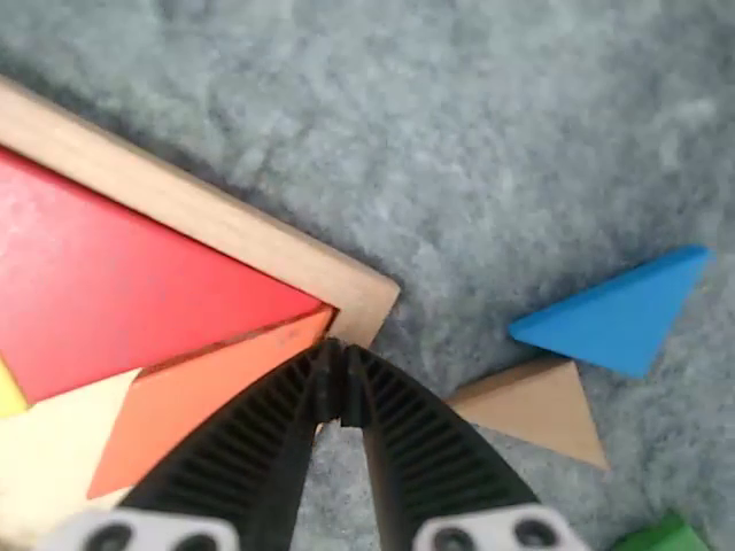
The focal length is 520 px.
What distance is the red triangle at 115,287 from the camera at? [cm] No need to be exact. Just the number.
11
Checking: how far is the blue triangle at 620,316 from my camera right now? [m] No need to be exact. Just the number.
0.12
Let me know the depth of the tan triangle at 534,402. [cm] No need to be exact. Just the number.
13
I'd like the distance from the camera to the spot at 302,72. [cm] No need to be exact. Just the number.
11
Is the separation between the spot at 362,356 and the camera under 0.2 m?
Yes
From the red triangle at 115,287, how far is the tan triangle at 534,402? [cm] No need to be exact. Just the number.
10
